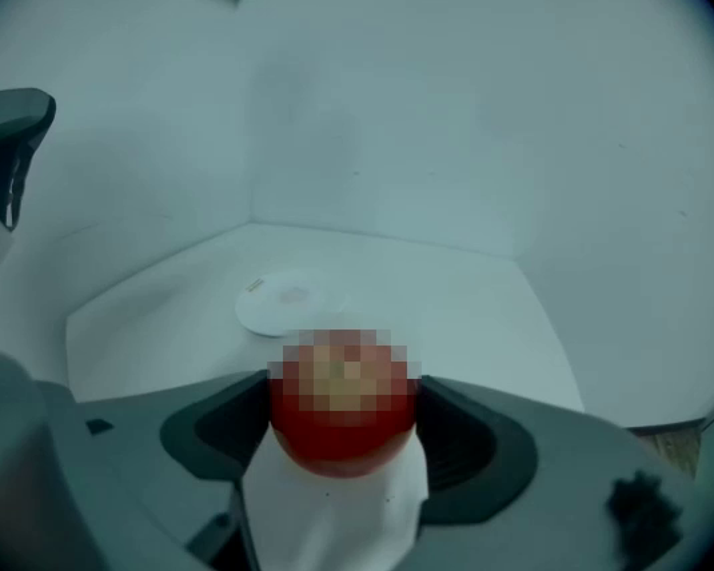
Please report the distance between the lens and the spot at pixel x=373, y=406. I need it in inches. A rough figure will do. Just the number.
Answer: 3
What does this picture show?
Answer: A gripper holds a round red object, partly pixelated, above a white surface with a white round dish-like item and plain pale walls behind.
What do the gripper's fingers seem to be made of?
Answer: Plastic, with dark rubber-like pads
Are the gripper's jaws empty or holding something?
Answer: Holding something
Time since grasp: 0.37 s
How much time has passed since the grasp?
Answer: 0.37 s have passed since the grasp.
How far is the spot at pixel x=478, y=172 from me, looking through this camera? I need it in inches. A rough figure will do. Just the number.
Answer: 13
